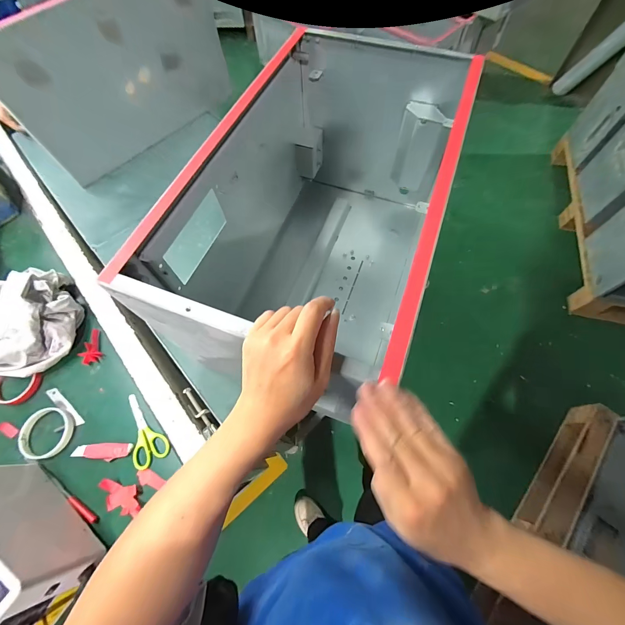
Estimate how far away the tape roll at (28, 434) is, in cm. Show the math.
Opposite edges: (18, 433), (74, 433)
Real span across the line of sight ≈ 9.8 cm
Span in pixels = 74 - 18 = 56 px
Focal length ≈ 300 px
Distance = focal length × real span / span in pixels = 300 × 9.8 / 56 = 52.5 cm
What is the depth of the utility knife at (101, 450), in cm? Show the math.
Opposite edges: (72, 452), (130, 452)
Real span across the line of sight ≈ 10.0 cm
Span in pixels = 130 - 72 = 58 px
Distance = focal length × real span / span in pixels = 300 × 10.0 / 58 = 51.7 cm
